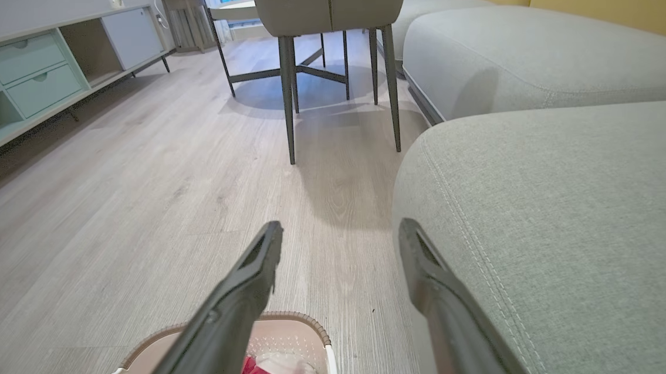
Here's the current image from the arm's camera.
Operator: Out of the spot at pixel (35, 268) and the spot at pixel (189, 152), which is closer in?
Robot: the spot at pixel (35, 268)
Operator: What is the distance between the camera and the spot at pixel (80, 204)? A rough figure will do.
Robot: 980 millimetres
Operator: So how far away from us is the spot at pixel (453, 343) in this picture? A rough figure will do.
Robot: 63 millimetres
